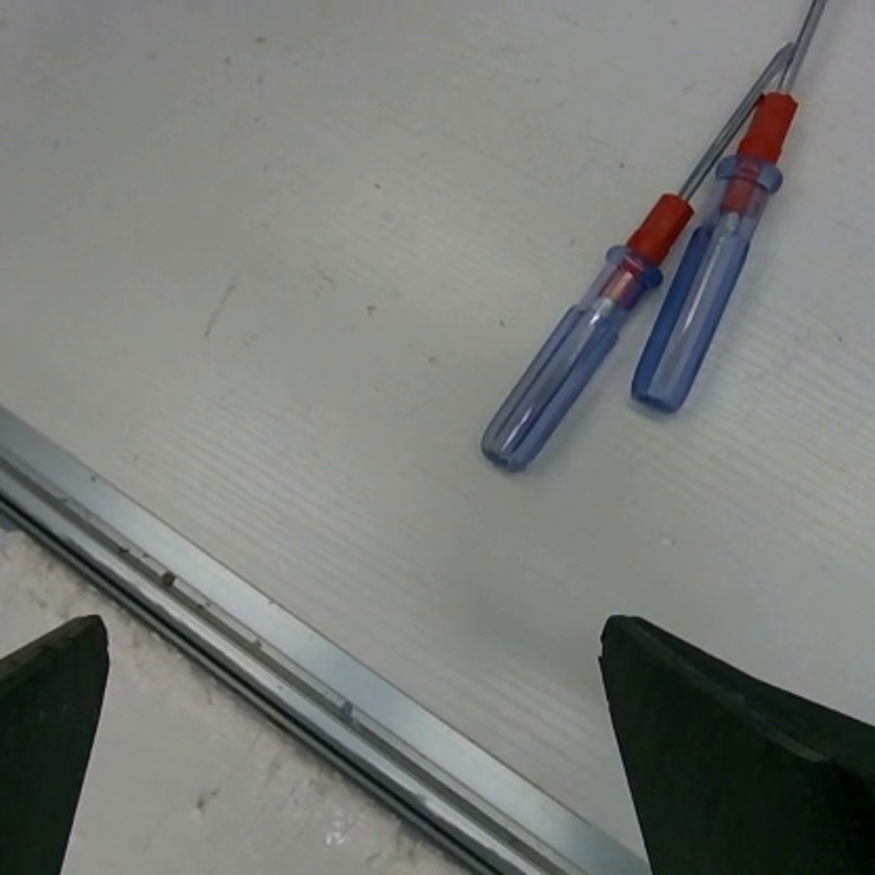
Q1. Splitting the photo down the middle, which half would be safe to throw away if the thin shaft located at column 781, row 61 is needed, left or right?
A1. left

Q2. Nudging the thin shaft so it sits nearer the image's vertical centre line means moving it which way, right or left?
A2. left

